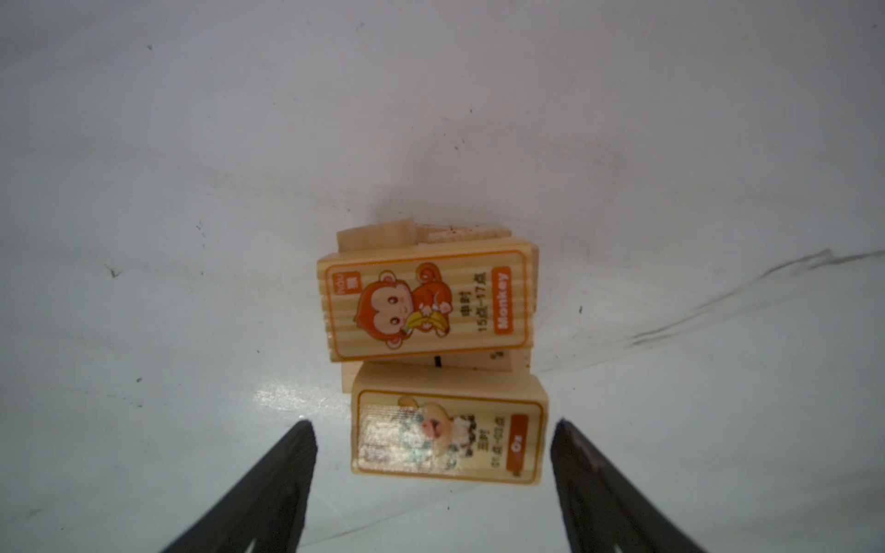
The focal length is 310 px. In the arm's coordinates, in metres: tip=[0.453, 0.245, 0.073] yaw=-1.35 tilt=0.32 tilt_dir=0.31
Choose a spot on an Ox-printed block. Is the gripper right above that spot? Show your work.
Ox-printed block: at (447, 436)
Going straight down, the gripper lands at: (428, 437)
Offset right in the picture ~ 0.006 m
Offset up in the picture ~ 0.000 m
Picture right, in the arm's axes = (cos(yaw), sin(yaw)) = (cos(-1.35), sin(-1.35)) = (0.219, -0.976)
Picture up, in the arm's axes = (-sin(yaw), cos(yaw)) = (0.976, 0.219)
Move = offset right * picture right + offset up * picture up = 0.006 * (0.219, -0.976) + 0.000 * (0.976, 0.219) = (0.001, -0.006) m
Goal = tip + move = (0.453, 0.245) + (0.001, -0.006) = (0.454, 0.239) m
Distance to move = sqrt(0.001**2 + (-0.006)**2) = 0.006 m
Lined up (within 0.02 m)? 0.006 < 0.02, so yes
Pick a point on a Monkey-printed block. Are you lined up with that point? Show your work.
Monkey-printed block: at (427, 307)
Going straight down, the gripper lands at: (428, 437)
Offset right in the picture ~ 0.001 m
Offset up in the picture ~ 0.039 m
Picture right, in the arm's axes = (cos(yaw), sin(yaw)) = (cos(-1.35), sin(-1.35)) = (0.219, -0.976)
Picture up, in the arm's axes = (-sin(yaw), cos(yaw)) = (0.976, 0.219)
Move = offset right * picture right + offset up * picture up = 0.001 * (0.219, -0.976) + 0.039 * (0.976, 0.219) = (0.038, 0.008) m
Goal = tip + move = (0.453, 0.245) + (0.038, 0.008) = (0.491, 0.253) m
Distance to move = sqrt(0.038**2 + 0.008**2) = 0.039 m
Lined up (within 0.02 m)? 0.039 >= 0.02, so no
